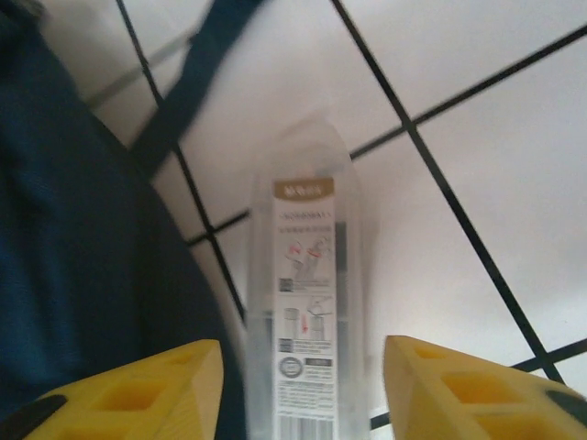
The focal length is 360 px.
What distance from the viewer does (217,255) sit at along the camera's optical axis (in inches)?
6.61

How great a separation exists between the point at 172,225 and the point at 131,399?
0.345 feet

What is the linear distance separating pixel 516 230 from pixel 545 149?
32 millimetres

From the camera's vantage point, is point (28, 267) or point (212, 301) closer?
point (28, 267)

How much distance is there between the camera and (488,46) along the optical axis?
14.4cm

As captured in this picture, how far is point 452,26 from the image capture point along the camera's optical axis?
0.490 ft

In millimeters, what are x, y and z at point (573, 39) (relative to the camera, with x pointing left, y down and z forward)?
(-106, -70, 136)

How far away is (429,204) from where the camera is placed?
144 mm

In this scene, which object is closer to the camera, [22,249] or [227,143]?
[22,249]

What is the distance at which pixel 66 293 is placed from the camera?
104 millimetres

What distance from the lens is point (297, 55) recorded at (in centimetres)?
16.8

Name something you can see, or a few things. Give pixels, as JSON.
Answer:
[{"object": "clear case", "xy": [307, 276]}]

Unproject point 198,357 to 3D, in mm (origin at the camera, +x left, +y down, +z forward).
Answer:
(20, 29, 78)

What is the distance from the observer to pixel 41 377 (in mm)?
97

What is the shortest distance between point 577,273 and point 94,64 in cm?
25.1

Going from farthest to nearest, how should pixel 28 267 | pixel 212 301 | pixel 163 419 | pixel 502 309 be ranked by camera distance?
pixel 212 301
pixel 502 309
pixel 28 267
pixel 163 419

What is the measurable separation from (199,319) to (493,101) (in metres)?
0.15

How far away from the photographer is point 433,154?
14.6 cm
